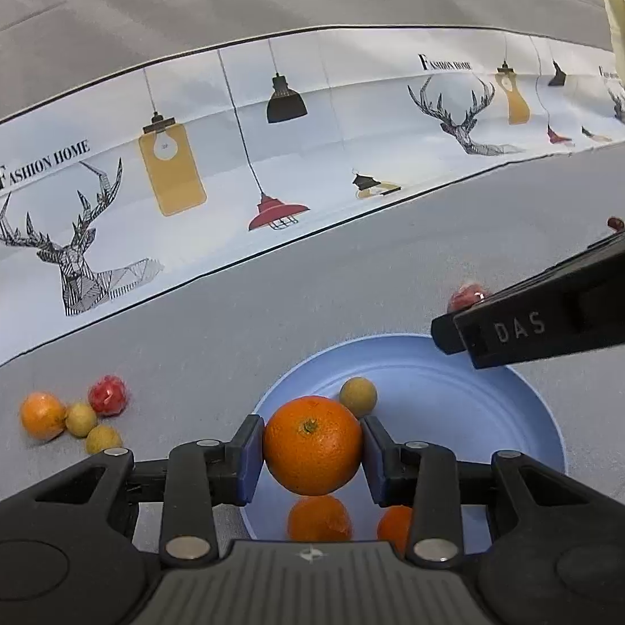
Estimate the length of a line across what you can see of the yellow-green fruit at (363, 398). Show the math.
Actual size ≈ 2.6 cm
Edge pixels: (345, 382), (373, 408)
Apparent size = sqrt((373 - 345)^2 + (408 - 382)^2) = 38 px
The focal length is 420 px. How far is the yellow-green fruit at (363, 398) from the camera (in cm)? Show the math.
Distance = focal length * actual size / apparent size = 420 * 2.6 / 38 = 28.7 cm
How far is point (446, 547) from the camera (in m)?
0.060
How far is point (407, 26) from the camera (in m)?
0.525
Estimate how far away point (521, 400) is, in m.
0.256
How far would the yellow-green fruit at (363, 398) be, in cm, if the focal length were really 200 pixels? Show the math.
Distance = focal length * actual size / apparent size = 200 * 2.6 / 38 = 13.7 cm
